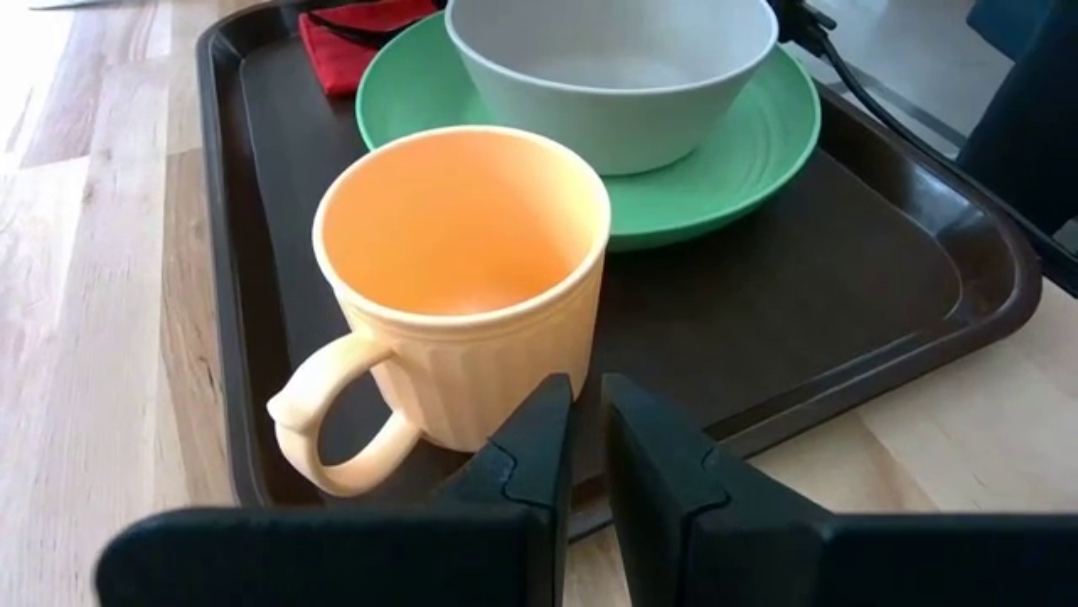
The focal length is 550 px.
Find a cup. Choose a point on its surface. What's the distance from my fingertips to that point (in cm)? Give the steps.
Where the fingertips would meet: at (593, 403), depth ≈ 11.0 cm
Cup: at (462, 235), depth ≈ 21.0 cm
Forward = object depth − fingertip depth = 21.0 − 11.0 = 10.0 cm
Right of the fingertips ≈ -4.1 cm
Down from the fingertips ≈ -4.7 cm
Straight-line distance = √(forward² + right² + down²) = √(10.0² + (-4.1)² + (-4.7)²) = 11.8 cm
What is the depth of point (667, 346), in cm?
24.2
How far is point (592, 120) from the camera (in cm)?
26.5
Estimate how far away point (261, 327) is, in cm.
24.0
